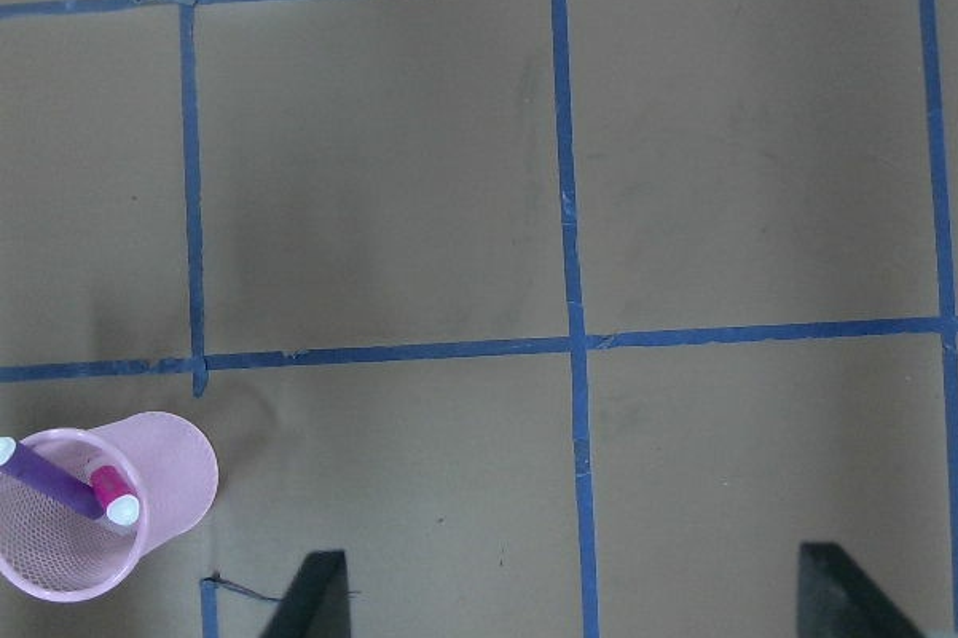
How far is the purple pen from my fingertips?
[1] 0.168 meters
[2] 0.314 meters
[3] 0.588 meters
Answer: [2] 0.314 meters
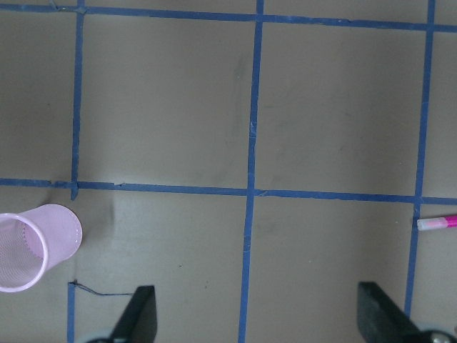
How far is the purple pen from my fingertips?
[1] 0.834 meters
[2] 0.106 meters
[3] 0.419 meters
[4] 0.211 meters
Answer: [3] 0.419 meters
